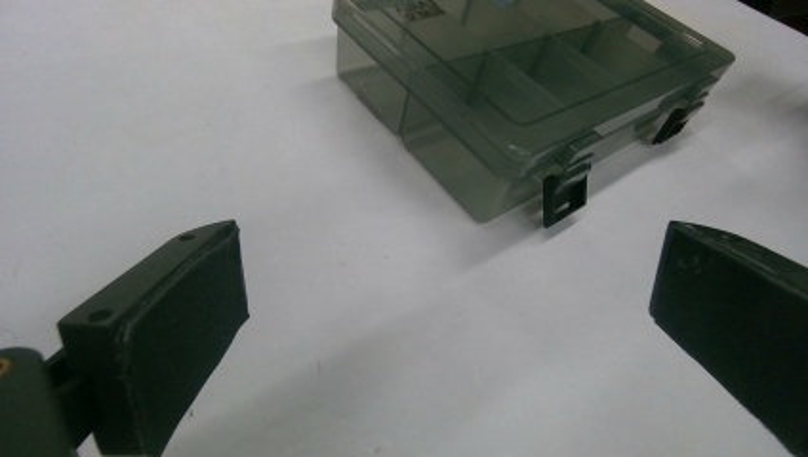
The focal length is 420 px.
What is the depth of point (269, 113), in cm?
20.8
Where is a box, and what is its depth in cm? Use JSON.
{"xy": [517, 86], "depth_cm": 19.0}
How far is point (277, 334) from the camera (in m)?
0.143
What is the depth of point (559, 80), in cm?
23.0
